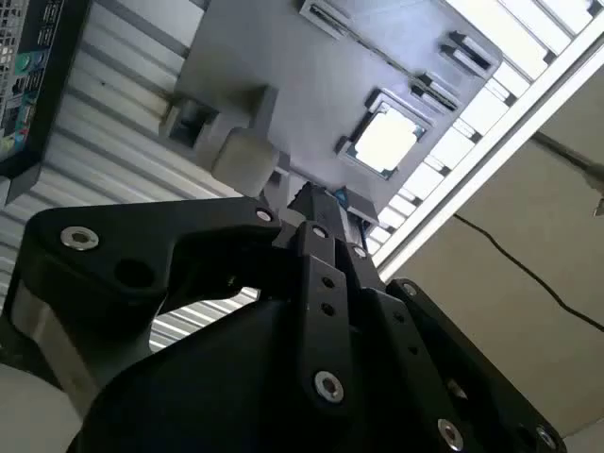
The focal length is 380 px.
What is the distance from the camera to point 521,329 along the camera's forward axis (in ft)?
6.11

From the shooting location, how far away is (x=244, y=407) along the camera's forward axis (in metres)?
0.06

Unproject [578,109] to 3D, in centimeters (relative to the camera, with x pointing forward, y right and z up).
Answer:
(118.0, 89.0, 36.6)

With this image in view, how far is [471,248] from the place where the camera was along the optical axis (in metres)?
1.55

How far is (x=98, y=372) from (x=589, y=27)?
1.283 ft

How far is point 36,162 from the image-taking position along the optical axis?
339 mm

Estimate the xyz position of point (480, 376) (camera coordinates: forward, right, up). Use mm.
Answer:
(90, 44, -37)

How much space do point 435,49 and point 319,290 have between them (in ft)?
0.90

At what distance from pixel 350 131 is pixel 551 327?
2046 millimetres

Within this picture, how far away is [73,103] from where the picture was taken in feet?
1.05

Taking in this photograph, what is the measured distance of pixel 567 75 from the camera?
1.018ft

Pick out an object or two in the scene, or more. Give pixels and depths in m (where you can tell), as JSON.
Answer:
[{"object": "black cable", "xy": [529, 272]}, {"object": "bracket", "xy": [339, 198]}, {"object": "square chip", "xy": [385, 142], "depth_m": 0.327}]

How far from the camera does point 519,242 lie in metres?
1.54

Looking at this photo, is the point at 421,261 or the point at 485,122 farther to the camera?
the point at 421,261

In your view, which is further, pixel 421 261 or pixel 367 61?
pixel 421 261

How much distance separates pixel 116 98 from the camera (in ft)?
1.04

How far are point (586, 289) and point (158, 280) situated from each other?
2.14m

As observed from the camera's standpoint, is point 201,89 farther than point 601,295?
No
